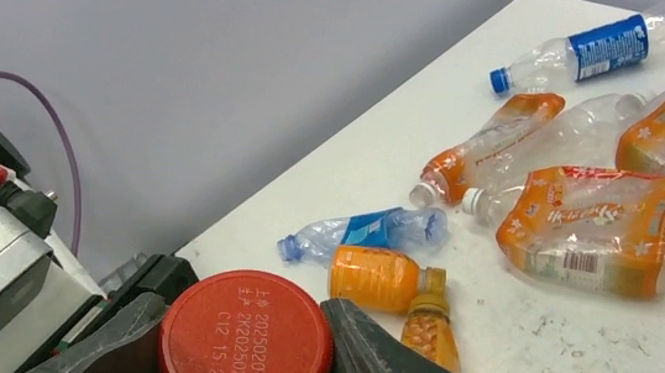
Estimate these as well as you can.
(1) Counting sideways only, which of the red-capped bottle at <221, 371> or the orange bottle at <377, 278> sits farther from the right side of the frame?
Solution: the red-capped bottle
(2) To push the red cap at <246, 334> away from the orange bottle at <377, 278>, should I put my hand on the left or right side of the red cap at <246, 334>, as seen from the camera?
Solution: right
(3) Would denying that the red-capped bottle at <221, 371> is to the left of the blue-labelled bottle at <399, 229> be a mistake?
Solution: yes
(4) To widen the gap between the blue-labelled bottle at <399, 229> and the red cap at <246, 334> by moving only the blue-labelled bottle at <399, 229>, should it be shoved right or left in the image?
Solution: right
